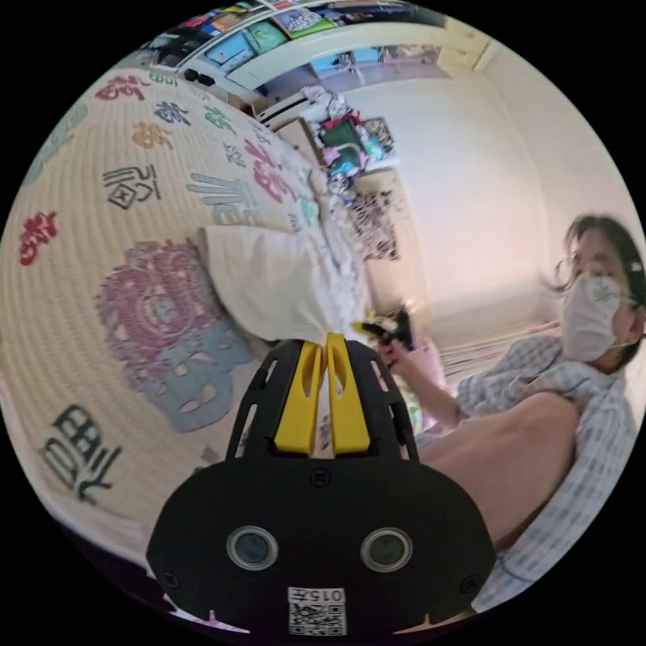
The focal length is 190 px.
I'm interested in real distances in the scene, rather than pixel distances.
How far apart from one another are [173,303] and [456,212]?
7.565ft

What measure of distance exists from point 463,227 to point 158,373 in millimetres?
2389

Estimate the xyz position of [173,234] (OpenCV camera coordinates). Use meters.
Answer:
(-0.163, -0.102, 0.148)

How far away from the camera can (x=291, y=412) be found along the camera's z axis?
0.236 ft

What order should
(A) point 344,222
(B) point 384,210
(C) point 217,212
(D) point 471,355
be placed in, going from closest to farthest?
(C) point 217,212 → (A) point 344,222 → (B) point 384,210 → (D) point 471,355

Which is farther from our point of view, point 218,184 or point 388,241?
point 388,241

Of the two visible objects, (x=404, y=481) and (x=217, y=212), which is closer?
(x=404, y=481)

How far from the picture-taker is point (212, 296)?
0.20 metres

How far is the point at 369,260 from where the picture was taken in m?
1.61

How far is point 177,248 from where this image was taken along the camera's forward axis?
153mm

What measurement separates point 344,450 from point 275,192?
1.752ft

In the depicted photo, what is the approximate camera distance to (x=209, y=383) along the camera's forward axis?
17.1 centimetres

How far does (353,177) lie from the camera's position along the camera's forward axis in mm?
1334

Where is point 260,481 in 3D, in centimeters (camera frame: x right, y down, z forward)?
(-1.9, 4.5, 4.3)

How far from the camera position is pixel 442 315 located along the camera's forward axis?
6.549 feet

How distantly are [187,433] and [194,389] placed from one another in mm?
44

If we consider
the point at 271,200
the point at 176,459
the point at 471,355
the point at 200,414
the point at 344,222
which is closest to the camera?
the point at 176,459

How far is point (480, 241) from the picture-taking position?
5.006 ft

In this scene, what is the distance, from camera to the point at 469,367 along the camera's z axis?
155.9cm

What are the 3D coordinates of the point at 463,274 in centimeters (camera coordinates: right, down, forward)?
(155.9, -61.4, 174.4)

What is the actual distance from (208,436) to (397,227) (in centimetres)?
202.1

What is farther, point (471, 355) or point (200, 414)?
point (471, 355)

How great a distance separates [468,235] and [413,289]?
889 mm
